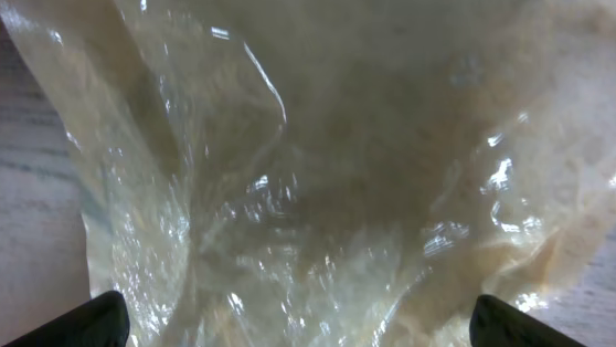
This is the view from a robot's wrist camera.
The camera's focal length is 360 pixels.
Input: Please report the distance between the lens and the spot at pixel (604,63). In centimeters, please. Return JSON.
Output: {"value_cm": 9.1}
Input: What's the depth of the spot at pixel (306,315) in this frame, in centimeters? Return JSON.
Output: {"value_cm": 13.3}
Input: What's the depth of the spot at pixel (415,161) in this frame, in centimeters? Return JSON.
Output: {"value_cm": 10.7}
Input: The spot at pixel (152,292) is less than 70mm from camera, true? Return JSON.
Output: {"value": false}
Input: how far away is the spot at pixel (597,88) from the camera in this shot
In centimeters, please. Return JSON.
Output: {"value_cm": 9.4}
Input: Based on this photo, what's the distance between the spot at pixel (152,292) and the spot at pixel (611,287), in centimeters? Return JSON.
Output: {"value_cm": 16.3}
